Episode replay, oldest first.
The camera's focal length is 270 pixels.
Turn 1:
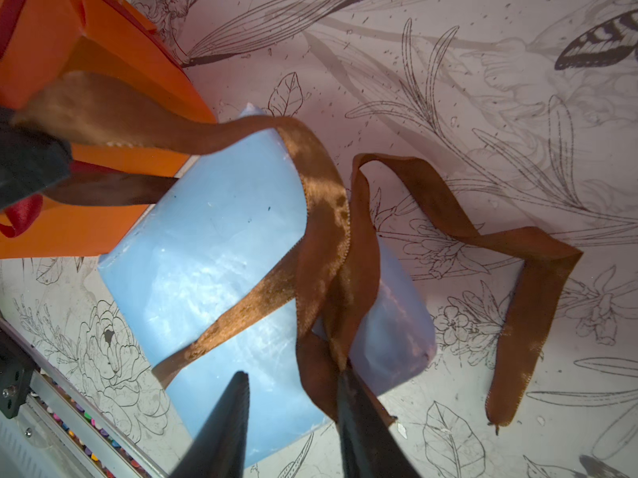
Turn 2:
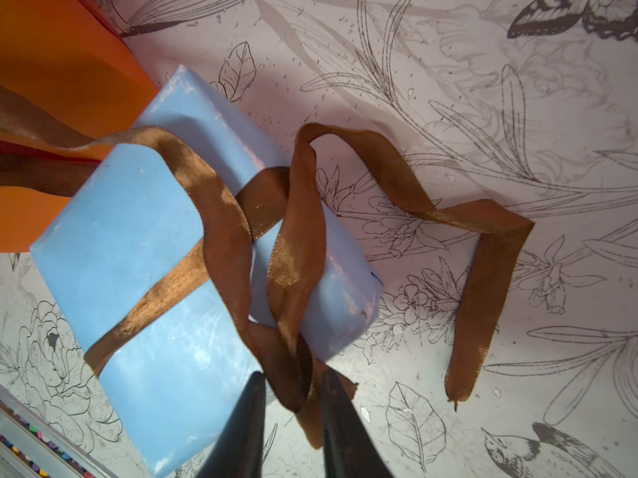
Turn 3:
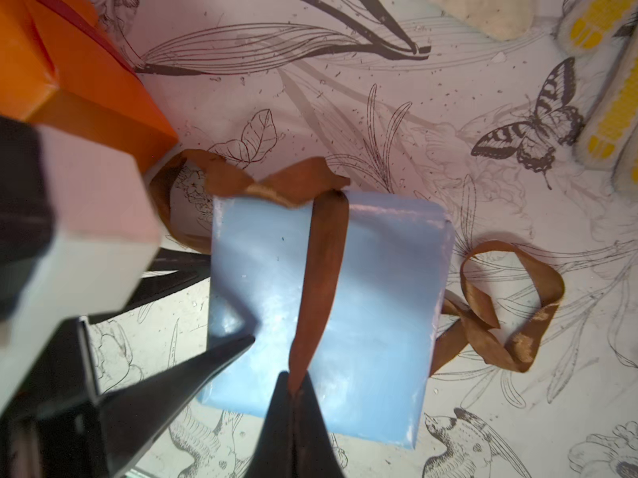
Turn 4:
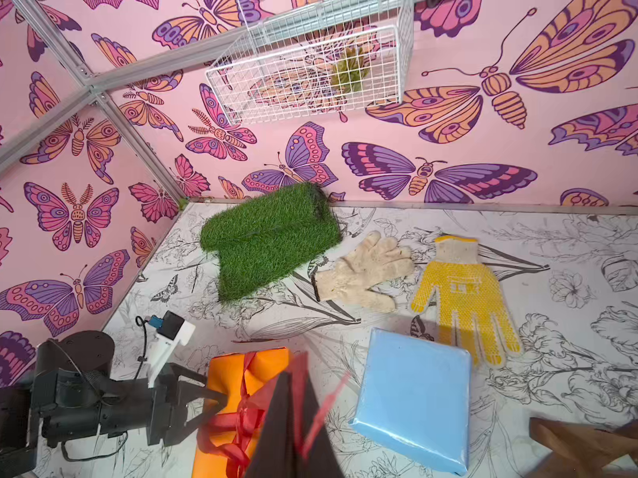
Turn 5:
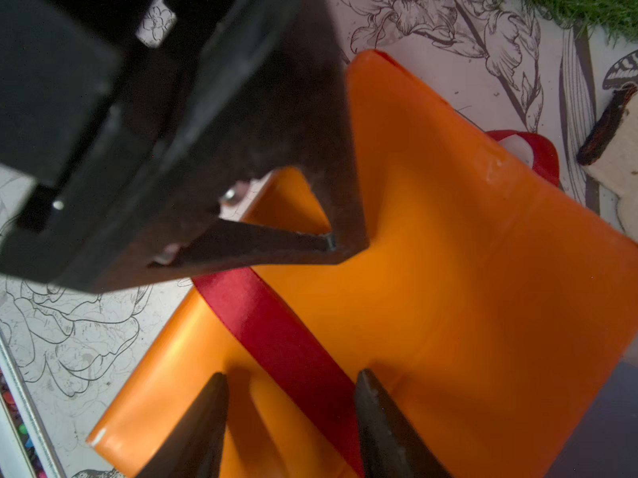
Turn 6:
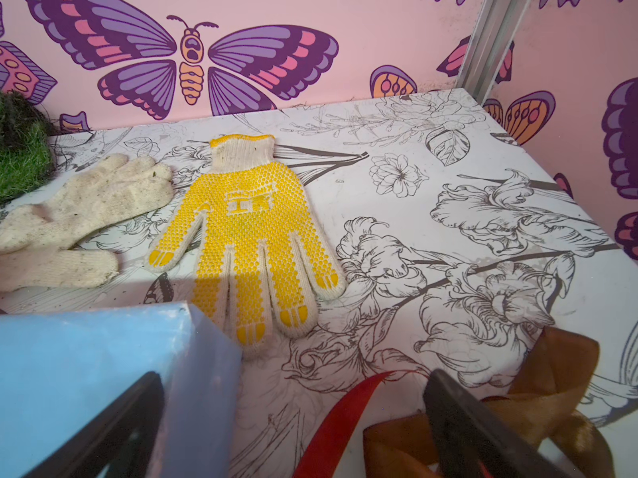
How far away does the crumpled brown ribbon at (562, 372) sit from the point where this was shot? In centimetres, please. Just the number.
15.8
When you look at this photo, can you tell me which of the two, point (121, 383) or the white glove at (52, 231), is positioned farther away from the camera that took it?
white glove at (52, 231)
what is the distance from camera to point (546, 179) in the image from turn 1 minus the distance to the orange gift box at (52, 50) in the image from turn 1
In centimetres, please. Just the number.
4.1
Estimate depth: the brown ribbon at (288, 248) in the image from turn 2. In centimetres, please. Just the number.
9.7
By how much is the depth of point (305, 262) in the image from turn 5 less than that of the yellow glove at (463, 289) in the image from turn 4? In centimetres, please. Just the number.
43.2
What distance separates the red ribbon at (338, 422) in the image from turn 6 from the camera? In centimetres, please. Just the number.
15.0
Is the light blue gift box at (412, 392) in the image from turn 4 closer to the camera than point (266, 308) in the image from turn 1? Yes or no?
no
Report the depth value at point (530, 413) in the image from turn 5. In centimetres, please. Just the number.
10.3
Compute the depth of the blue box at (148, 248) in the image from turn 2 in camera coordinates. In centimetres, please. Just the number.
11.5
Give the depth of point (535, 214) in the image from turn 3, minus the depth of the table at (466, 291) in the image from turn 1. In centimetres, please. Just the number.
5.3
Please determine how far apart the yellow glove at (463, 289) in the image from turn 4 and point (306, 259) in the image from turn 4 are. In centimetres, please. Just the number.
31.6
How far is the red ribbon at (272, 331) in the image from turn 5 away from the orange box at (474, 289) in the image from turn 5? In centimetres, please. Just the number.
7.3
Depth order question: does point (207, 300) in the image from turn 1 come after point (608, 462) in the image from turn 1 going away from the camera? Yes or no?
no
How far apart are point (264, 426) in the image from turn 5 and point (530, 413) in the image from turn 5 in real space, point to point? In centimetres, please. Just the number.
9.3
